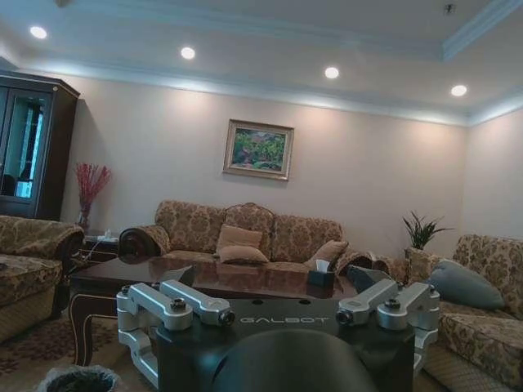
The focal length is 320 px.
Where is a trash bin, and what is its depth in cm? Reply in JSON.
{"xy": [78, 379], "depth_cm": 116.0}
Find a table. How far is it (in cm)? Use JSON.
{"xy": [205, 277], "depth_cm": 188.3}
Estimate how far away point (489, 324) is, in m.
1.719
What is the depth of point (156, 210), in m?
3.743
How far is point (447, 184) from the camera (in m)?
3.964
